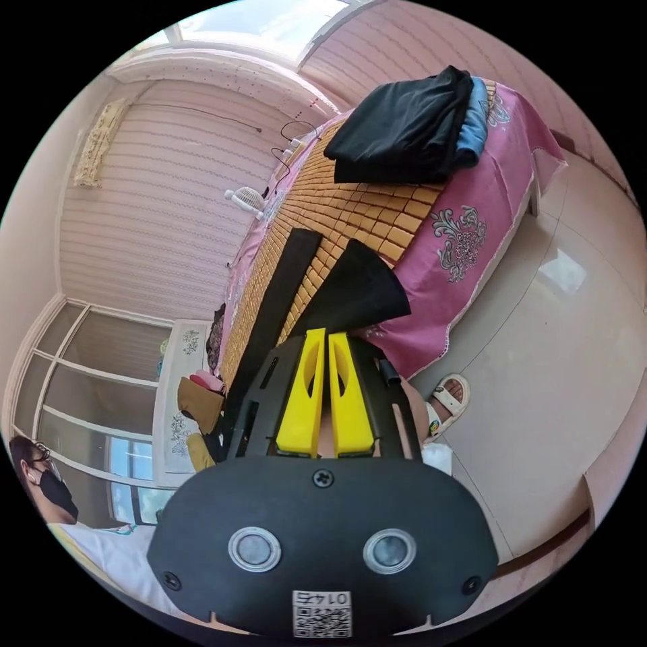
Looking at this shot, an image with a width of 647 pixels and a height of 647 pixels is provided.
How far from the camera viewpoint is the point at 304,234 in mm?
473

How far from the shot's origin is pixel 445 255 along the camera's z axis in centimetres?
22.7

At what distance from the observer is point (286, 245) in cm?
56.8

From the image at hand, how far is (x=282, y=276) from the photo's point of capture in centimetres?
53.4

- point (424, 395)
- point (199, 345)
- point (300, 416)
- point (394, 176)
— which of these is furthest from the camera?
point (199, 345)

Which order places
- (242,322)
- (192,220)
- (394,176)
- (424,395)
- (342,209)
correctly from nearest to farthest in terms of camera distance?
(394,176)
(342,209)
(424,395)
(242,322)
(192,220)

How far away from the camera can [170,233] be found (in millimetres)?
1356

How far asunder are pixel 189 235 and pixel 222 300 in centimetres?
79.6

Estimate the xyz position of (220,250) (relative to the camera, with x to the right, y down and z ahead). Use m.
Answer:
(-1.093, -0.838, 1.710)

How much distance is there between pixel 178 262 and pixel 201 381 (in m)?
1.404

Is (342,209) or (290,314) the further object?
(290,314)

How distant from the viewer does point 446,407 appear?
500mm

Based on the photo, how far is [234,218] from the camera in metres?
1.564

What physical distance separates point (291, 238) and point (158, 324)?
2325mm

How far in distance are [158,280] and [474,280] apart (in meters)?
2.529

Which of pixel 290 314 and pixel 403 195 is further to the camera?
pixel 290 314

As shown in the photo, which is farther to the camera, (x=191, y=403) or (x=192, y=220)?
(x=192, y=220)

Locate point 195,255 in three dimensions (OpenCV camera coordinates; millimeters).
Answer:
(-1359, -781, 1621)

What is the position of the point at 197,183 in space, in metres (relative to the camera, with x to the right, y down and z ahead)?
(-1.179, -1.360, 1.197)

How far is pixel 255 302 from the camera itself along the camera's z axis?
755mm

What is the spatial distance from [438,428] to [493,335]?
0.350 meters

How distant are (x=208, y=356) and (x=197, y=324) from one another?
0.669m

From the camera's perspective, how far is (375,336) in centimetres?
28.1
